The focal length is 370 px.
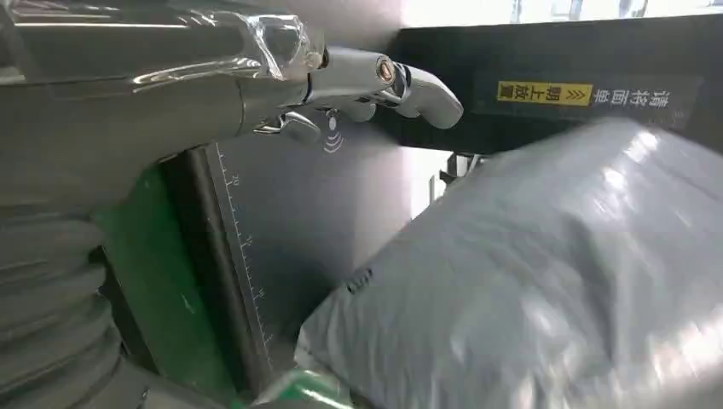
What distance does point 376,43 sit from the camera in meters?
0.402

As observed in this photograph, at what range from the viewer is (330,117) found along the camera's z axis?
0.343 m

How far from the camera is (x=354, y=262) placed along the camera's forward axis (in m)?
0.436

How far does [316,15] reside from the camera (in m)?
0.309

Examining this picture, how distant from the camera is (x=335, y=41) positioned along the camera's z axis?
0.337 m

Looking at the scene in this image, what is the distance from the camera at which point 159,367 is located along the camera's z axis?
0.249 metres

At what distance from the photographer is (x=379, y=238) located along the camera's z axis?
49.8 cm

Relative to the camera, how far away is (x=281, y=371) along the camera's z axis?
31.8 centimetres

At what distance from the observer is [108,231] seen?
205mm
